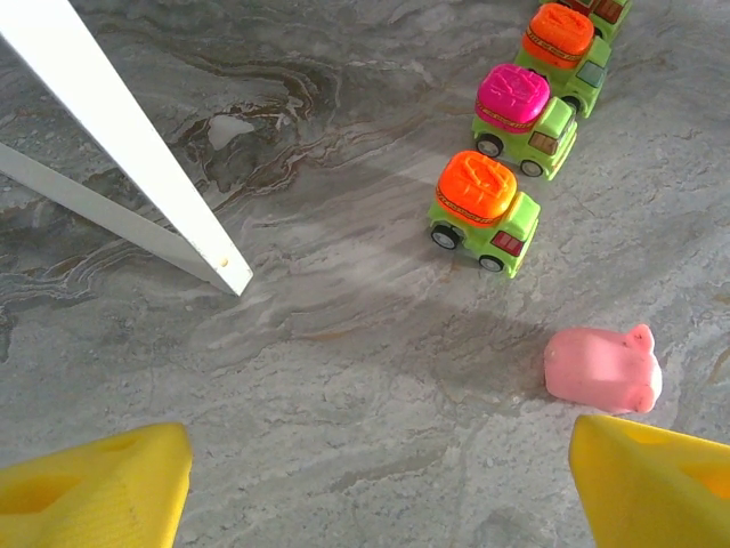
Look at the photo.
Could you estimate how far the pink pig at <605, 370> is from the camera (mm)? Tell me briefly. The pink pig at <605, 370> sits 164mm from the camera.
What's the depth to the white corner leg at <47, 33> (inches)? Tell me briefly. The estimated depth of the white corner leg at <47, 33> from the camera is 2.7in.
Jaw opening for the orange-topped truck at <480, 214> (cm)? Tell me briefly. The estimated width of the orange-topped truck at <480, 214> is 4.3cm.
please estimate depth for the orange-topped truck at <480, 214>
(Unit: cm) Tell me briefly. The camera sees the orange-topped truck at <480, 214> at a depth of 17.5cm.
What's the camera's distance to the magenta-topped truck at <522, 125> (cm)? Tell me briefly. Measured from the camera, the magenta-topped truck at <522, 125> is 19.6cm away.
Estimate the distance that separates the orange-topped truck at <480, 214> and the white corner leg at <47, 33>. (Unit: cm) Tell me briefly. The orange-topped truck at <480, 214> and the white corner leg at <47, 33> are 14.2cm apart.
